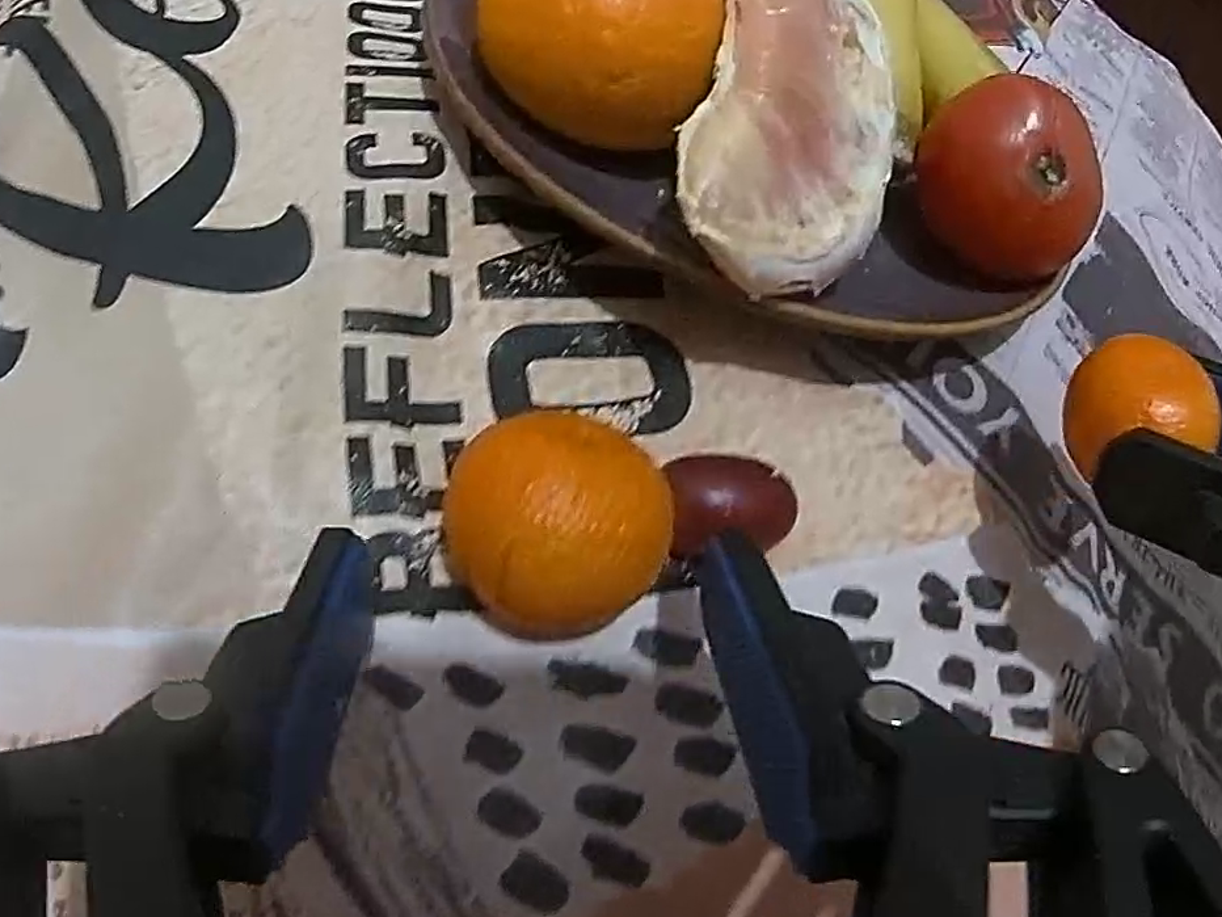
Sharing only one half of the picture, right or left, which half would mostly show the dark plate @ (906,286)? right
Knock the large orange @ (556,512) into the tomato @ (1008,162): which way does the tomato @ (1008,162) go on camera, right or left? right
To narrow the gap between the tomato @ (1008,162) and the large orange @ (556,512) by nudging only the large orange @ (556,512), which side of the large orange @ (556,512) do you touch, right or left, in the camera's view? left
In standard image coordinates, is the x value of the dark plate @ (906,286) greater than half the image width? yes
